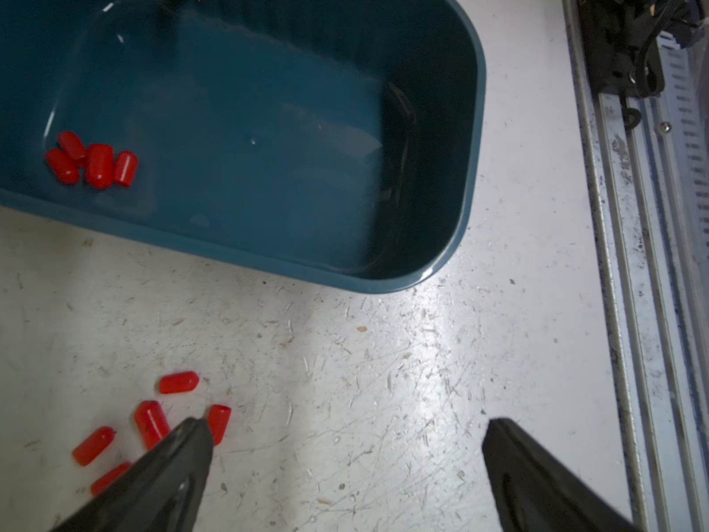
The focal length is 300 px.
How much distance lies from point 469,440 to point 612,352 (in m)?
0.14

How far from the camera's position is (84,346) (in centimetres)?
15.7

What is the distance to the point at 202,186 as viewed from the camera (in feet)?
0.59

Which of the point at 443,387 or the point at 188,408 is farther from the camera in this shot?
the point at 443,387

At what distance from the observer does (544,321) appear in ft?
0.72

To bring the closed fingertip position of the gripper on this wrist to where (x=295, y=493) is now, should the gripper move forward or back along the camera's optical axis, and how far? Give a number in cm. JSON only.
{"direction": "forward", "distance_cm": 7.3}

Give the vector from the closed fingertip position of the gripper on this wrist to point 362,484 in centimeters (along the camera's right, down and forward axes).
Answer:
(0.6, 7.1, 8.1)

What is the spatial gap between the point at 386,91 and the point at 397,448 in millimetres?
225

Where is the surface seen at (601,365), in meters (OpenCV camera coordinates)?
(0.183, 0.069, 0.224)

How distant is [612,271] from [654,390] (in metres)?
0.09

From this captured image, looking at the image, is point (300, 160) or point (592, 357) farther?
point (592, 357)

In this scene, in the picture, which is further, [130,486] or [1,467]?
[1,467]

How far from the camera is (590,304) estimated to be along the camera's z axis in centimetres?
23.0

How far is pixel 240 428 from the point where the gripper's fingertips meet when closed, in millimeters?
102

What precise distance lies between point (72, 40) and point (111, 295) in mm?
145

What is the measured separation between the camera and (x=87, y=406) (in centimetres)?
15.4

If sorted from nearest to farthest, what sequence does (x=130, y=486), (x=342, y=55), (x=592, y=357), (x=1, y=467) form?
(x=130, y=486), (x=1, y=467), (x=342, y=55), (x=592, y=357)

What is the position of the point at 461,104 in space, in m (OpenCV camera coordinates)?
(0.061, -0.086, 0.170)

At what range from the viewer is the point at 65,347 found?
15.5cm

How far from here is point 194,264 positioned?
17.4cm

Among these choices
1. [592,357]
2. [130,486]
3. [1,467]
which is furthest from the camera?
[592,357]

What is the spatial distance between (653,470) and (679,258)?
156mm

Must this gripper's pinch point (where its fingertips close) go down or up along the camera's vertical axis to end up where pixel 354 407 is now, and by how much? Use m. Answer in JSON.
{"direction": "down", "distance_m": 0.031}

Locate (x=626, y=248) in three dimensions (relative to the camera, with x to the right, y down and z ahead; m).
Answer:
(0.218, -0.013, 0.242)

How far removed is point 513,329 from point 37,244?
0.967 feet

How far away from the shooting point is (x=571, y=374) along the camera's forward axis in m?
0.22

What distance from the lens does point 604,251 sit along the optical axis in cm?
23.9
